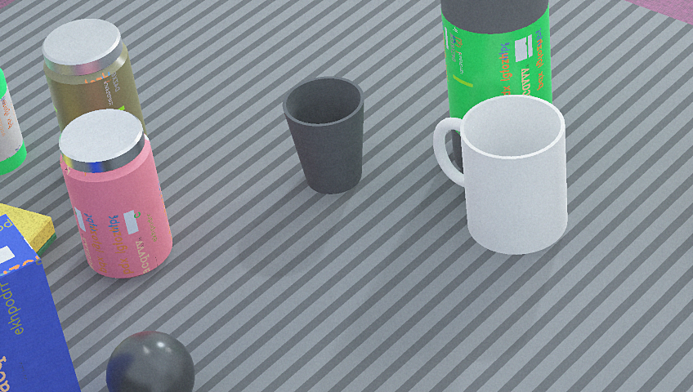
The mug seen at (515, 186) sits 1.31 m from the camera.
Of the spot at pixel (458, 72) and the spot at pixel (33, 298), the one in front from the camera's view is the spot at pixel (33, 298).
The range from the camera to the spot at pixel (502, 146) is 1.38 m.
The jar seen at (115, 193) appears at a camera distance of 1.32 m.
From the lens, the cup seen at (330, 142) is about 1.39 m away.
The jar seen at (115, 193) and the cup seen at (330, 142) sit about 0.19 m from each other.
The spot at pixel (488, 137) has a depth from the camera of 1.37 m.
